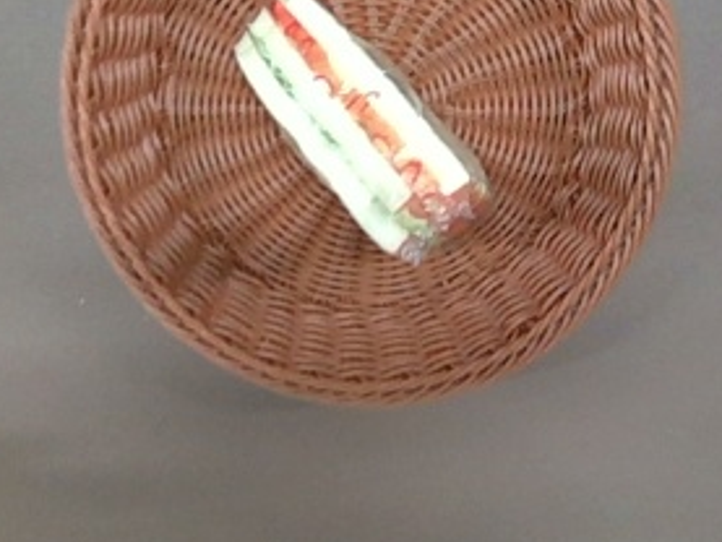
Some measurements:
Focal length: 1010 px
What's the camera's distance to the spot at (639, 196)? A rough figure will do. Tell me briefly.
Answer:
In camera coordinates, the spot at (639, 196) has a depth of 488 mm.
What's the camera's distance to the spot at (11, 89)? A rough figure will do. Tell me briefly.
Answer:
In camera coordinates, the spot at (11, 89) has a depth of 540 mm.
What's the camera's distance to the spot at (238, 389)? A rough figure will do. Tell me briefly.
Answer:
In camera coordinates, the spot at (238, 389) has a depth of 580 mm.
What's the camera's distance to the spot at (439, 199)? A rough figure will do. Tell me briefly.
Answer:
In camera coordinates, the spot at (439, 199) has a depth of 419 mm.
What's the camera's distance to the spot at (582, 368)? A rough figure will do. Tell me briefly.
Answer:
In camera coordinates, the spot at (582, 368) has a depth of 574 mm.
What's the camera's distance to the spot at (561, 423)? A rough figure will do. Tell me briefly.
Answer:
In camera coordinates, the spot at (561, 423) has a depth of 582 mm.
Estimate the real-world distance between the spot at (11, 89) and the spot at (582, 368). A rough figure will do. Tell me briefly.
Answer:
Measured point to point, the spot at (11, 89) and the spot at (582, 368) are 345 mm apart.
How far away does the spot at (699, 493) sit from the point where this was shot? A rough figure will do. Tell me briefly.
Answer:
The spot at (699, 493) sits 593 mm from the camera.
